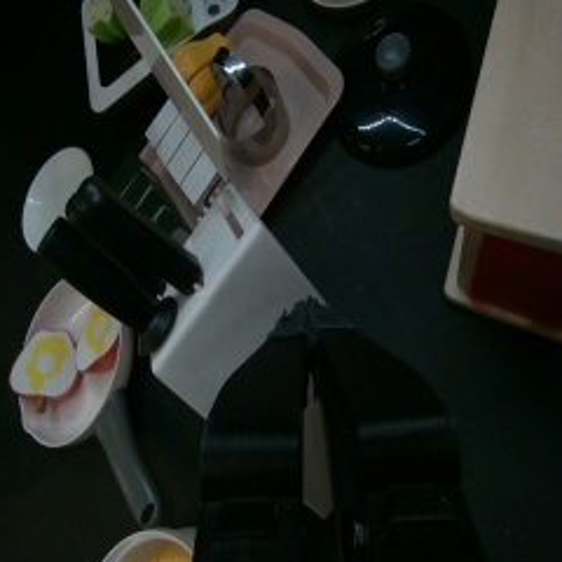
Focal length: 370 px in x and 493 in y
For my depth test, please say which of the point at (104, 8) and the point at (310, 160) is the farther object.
the point at (104, 8)
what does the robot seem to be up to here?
handling toy kitchen items
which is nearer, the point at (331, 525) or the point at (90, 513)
the point at (331, 525)
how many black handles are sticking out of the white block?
two
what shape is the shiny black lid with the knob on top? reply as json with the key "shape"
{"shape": "round"}
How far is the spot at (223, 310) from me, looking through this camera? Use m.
~0.157 meters
